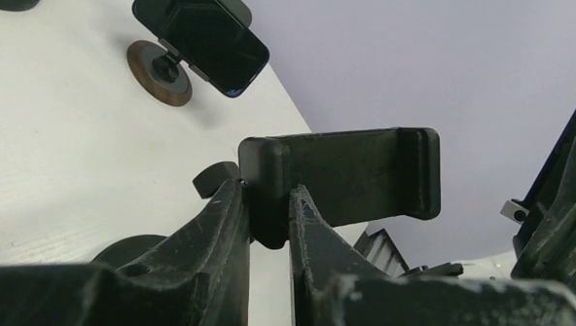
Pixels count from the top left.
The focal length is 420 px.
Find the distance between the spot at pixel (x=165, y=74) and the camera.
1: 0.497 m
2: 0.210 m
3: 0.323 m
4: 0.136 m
1
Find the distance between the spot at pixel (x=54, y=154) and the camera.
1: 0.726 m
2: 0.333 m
2
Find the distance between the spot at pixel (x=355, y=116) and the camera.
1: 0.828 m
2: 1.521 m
1
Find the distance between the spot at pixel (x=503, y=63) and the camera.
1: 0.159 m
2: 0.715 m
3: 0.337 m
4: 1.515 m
2
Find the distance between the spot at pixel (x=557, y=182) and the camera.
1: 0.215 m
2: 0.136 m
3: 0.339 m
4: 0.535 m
1
